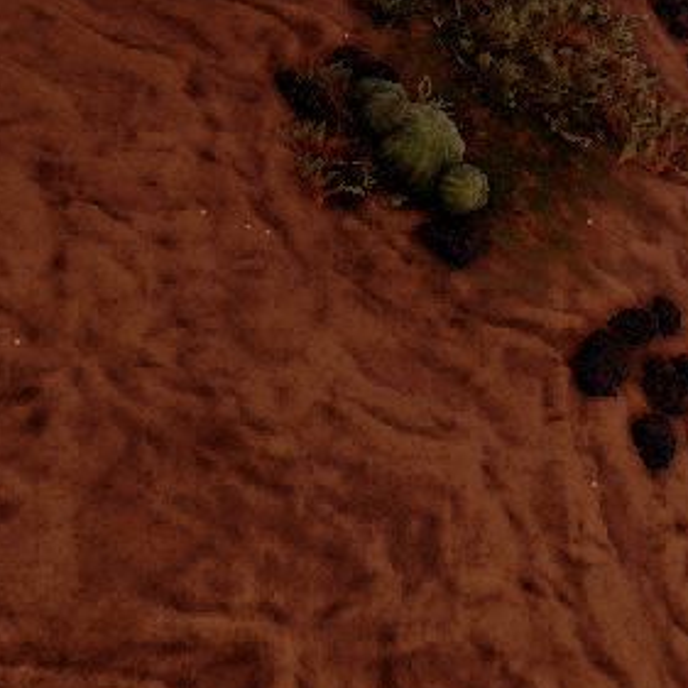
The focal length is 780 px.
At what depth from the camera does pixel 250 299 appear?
2.08 metres

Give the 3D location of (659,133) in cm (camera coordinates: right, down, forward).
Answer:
(141, -94, 332)

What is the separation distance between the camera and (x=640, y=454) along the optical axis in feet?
7.94

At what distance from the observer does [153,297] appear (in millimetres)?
1937

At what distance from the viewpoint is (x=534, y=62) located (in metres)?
3.10

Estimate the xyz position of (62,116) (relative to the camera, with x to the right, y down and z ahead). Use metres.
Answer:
(-0.75, -0.61, 2.03)

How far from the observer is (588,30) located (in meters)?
3.59

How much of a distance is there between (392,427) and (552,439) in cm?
52

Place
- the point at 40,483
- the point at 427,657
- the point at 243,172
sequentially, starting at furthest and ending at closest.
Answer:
the point at 243,172, the point at 427,657, the point at 40,483

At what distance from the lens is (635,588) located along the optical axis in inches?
88.2

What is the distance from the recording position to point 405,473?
2.07 metres

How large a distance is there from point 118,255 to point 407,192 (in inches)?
37.4

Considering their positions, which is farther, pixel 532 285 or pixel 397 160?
pixel 532 285

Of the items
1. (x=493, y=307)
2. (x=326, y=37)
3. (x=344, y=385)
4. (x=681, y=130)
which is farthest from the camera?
(x=681, y=130)

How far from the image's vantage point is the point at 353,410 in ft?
6.70

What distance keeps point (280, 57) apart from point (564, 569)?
5.72ft

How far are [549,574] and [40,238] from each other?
4.90 feet

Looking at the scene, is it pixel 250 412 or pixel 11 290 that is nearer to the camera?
pixel 11 290

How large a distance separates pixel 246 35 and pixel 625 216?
1618mm

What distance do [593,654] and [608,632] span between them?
2.6 inches

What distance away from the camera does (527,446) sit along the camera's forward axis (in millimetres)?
2278

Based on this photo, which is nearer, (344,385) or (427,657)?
(427,657)

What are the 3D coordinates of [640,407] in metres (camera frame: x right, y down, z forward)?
(0.93, 0.18, 2.53)
